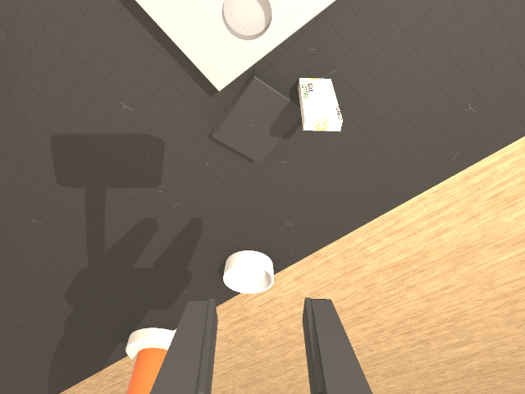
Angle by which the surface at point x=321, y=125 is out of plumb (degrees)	88 deg
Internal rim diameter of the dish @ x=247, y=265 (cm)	5cm
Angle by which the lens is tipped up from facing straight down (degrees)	43 deg
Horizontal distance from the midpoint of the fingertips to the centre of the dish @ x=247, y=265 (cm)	20cm
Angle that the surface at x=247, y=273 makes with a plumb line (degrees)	90 deg
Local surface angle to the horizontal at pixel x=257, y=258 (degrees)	86 deg
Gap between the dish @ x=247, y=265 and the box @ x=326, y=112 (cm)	18cm
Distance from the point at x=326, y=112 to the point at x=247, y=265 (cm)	19cm
